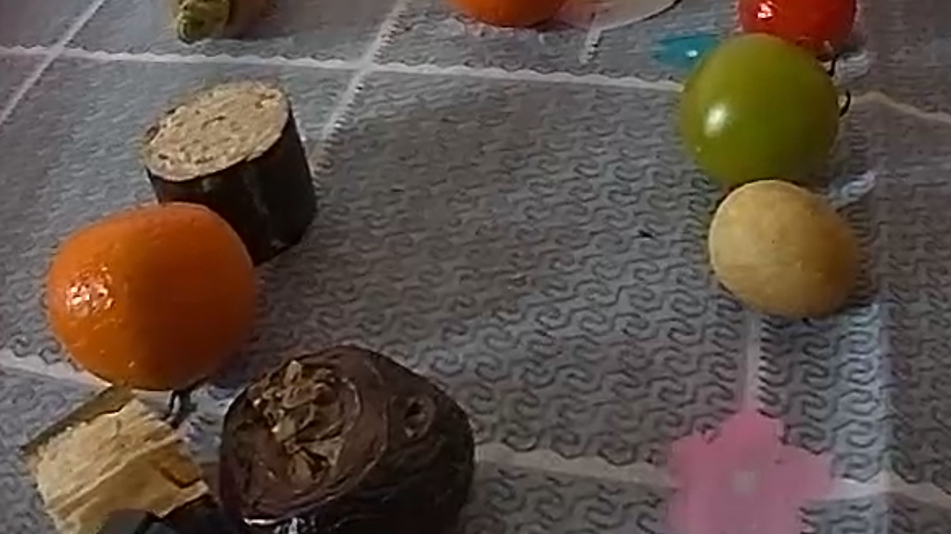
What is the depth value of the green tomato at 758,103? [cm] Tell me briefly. The depth is 20.2 cm.
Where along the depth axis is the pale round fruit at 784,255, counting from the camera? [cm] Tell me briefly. I'd say 18.2 cm.
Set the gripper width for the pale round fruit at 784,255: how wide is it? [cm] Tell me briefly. Around 3.0 cm, I'd say.
